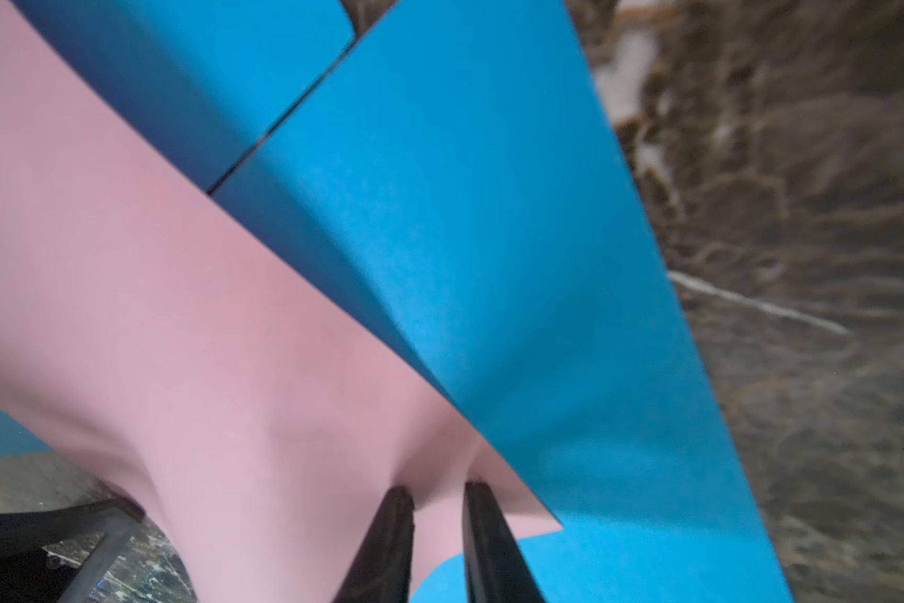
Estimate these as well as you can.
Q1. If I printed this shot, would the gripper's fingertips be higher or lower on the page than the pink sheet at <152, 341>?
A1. lower

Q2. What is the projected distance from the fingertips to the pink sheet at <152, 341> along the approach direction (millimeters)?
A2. 8

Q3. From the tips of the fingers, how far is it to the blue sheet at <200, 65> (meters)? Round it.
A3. 0.10

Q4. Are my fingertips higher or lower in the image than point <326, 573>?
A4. higher

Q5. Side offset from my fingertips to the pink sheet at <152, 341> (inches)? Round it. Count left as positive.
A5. +3

